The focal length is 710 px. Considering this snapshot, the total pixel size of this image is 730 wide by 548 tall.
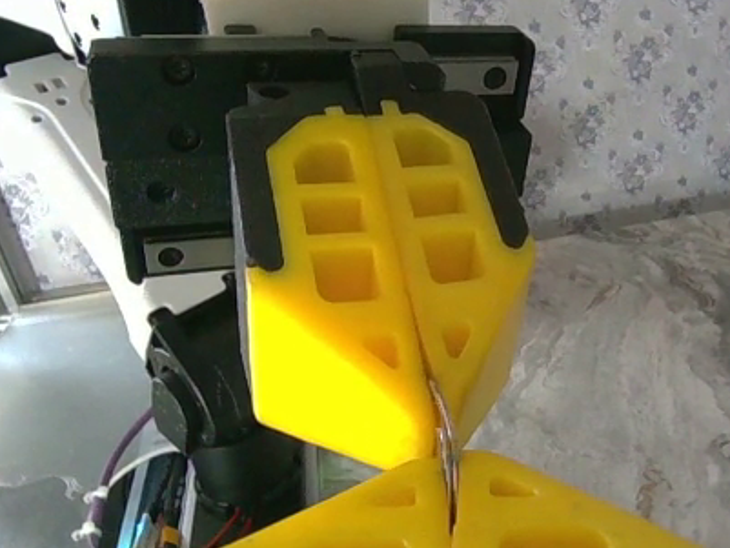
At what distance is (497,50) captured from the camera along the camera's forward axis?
0.172 meters

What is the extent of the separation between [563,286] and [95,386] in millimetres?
412

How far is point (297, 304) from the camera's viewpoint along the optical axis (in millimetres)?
111

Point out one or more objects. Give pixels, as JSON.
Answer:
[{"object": "keyring", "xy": [446, 425]}]

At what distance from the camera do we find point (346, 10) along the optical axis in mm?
161

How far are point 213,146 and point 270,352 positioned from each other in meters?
0.060

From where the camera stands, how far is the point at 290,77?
15.2 centimetres

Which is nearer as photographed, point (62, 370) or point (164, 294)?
point (164, 294)

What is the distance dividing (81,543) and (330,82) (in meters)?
0.427

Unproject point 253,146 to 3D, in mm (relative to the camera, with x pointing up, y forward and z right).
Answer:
(23, 129, -20)

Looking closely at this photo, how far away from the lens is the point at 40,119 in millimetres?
444

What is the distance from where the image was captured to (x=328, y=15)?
0.529 feet

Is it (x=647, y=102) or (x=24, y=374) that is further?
(x=647, y=102)

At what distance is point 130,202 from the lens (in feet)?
0.534

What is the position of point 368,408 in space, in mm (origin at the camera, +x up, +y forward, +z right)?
(-20, 110, 1)

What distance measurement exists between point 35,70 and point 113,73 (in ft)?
1.165

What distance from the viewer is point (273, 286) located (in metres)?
0.112

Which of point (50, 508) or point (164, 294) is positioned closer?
point (164, 294)
